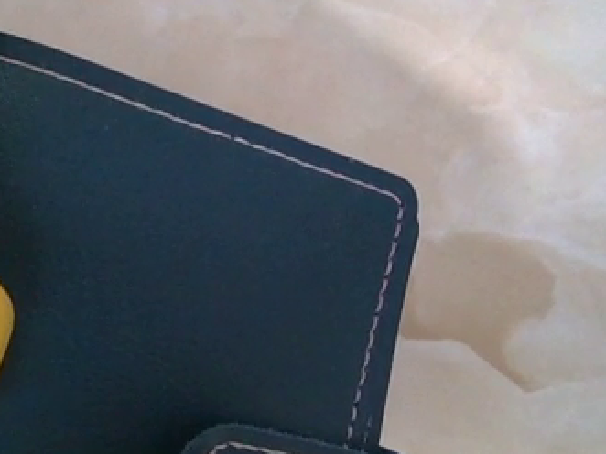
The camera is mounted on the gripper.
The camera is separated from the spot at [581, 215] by 15.6 centimetres.
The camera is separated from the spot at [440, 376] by 15.2 centimetres.
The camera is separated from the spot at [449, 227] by 15.6 centimetres.
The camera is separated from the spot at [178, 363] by 10.0 centimetres.
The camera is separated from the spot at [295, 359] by 10.3 centimetres.
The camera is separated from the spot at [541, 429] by 14.9 centimetres.
